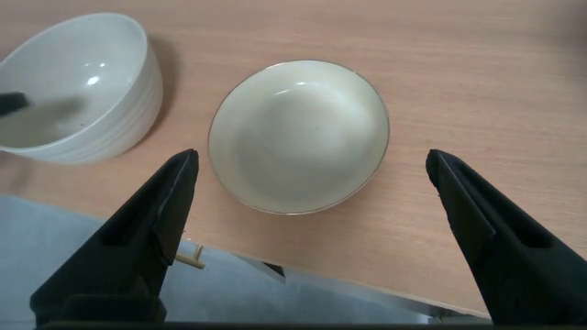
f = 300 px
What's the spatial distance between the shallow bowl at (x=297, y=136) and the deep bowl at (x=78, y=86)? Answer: Close to 0.261 meters.
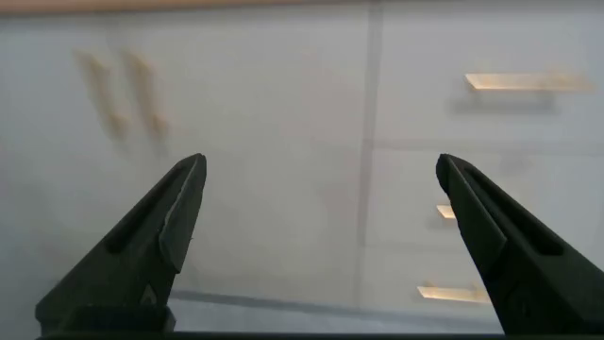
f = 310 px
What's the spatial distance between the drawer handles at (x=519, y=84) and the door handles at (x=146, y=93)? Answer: Close to 0.592 meters.
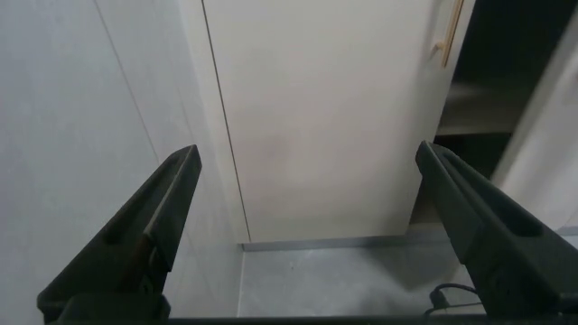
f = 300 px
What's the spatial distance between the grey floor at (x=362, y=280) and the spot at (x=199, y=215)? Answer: Close to 0.530 meters.
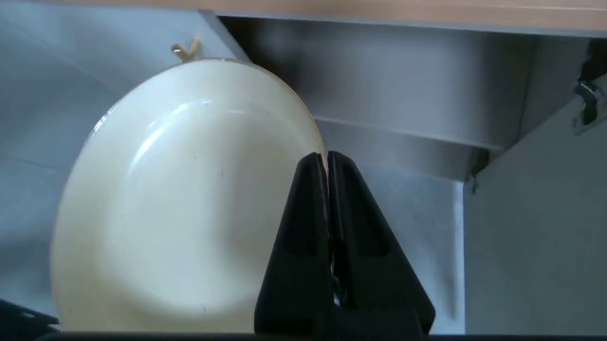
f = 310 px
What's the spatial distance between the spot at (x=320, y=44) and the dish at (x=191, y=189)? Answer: Close to 0.544 meters.
